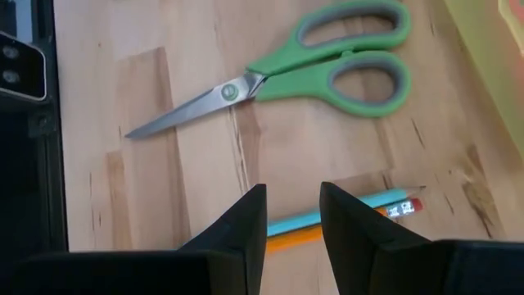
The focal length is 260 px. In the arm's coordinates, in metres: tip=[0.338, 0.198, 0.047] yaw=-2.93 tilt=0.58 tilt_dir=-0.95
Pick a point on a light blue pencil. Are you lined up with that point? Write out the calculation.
Light blue pencil: pixel (386, 198)
Going straight down, the gripper lands at: (307, 192)
Gap right in the image ≈ 0.045 m
Gap up in the image ≈ -0.004 m
Image right, in the arm's axes = (cos(yaw), sin(yaw)) = (cos(-2.93), sin(-2.93)) = (-0.978, -0.210)
Image up, in the arm's axes = (-sin(yaw), cos(yaw)) = (0.210, -0.978)
Move = gap right * image right + gap up * image up = 0.045 * (-0.978, -0.210) + (-0.004) * (0.210, -0.978) = (-0.045, -0.006) m
Target = tip + move = (0.338, 0.198) + (-0.045, -0.006) = (0.293, 0.192) m
Distance to move = sqrt((-0.045)^2 + (-0.006)^2) = 0.045 m
Lined up (within 0.02 m)? 0.045 >= 0.02, so no
